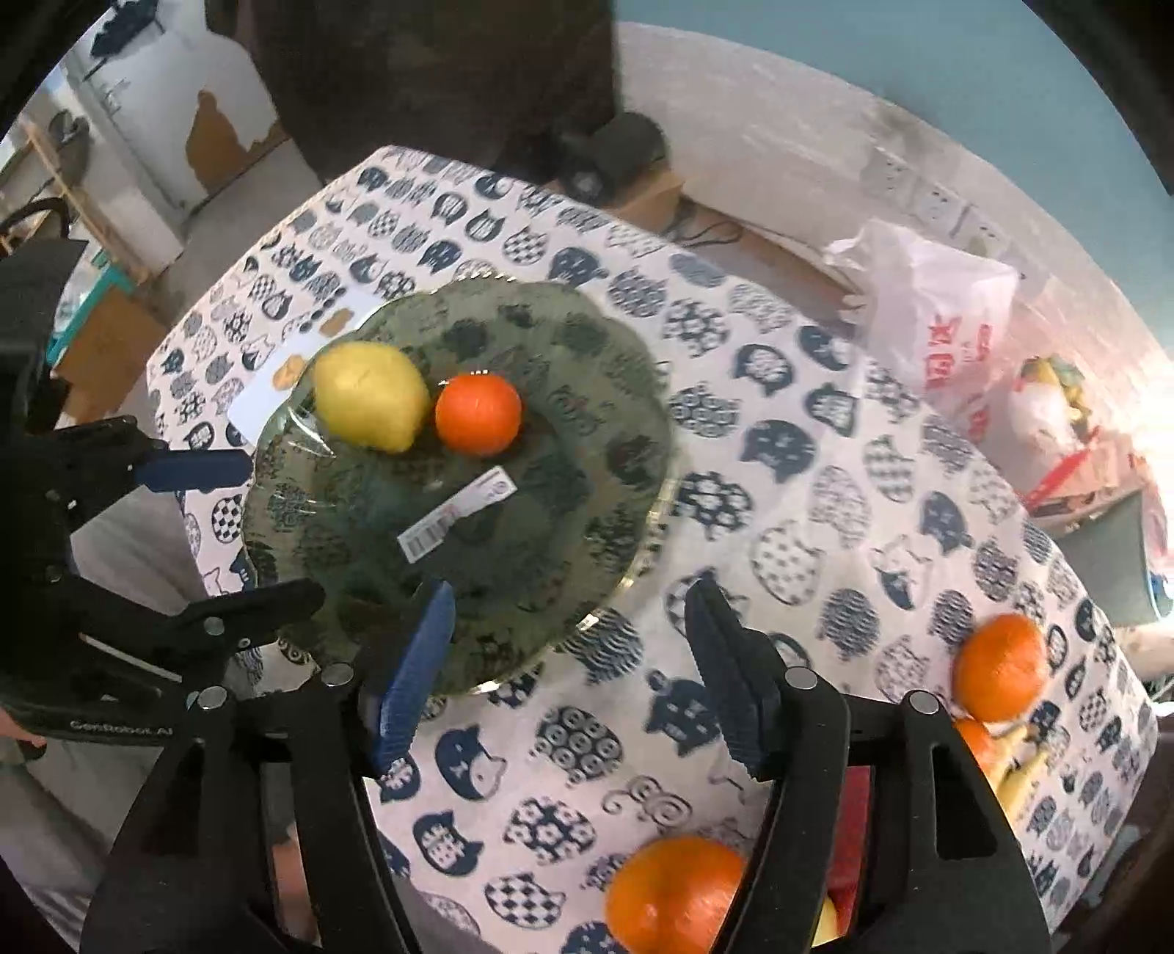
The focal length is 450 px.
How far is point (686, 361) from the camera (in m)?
0.265
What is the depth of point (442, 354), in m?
0.307
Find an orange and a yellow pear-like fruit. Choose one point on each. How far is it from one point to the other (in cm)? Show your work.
Orange: at (479, 414), depth: about 23.1 cm
Yellow pear-like fruit: at (370, 396), depth: about 23.5 cm
Gap across the image: about 6.6 cm
Depth gap = 23.5 - 23.1 = 0.4 cm
Total distance = sqrt(gap across the image^2 + depth gap^2) = sqrt(6.6^2 + 0.4^2) = 6.6 cm
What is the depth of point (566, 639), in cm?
20.5
